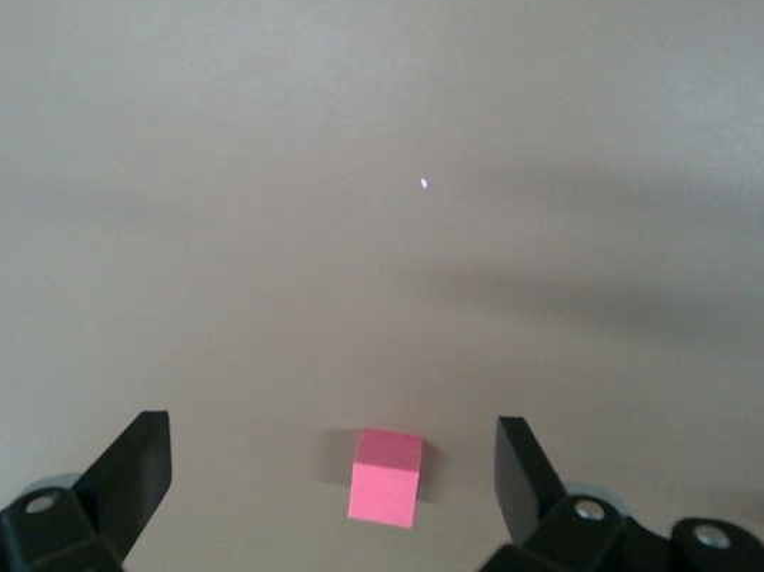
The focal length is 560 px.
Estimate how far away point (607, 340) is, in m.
0.51
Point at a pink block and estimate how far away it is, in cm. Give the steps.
Pixel: (387, 458)
Endpoints: (354, 473), (417, 482)
Size in pixels = √((417 - 354)² + (482 - 473)²) = 64 px
Real size ≈ 5.8 cm
Depth = focal length × real size / size in pixels = 560 × 5.8 / 64 = 50.8 cm
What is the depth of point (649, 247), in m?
0.48
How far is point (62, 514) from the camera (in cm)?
10.1
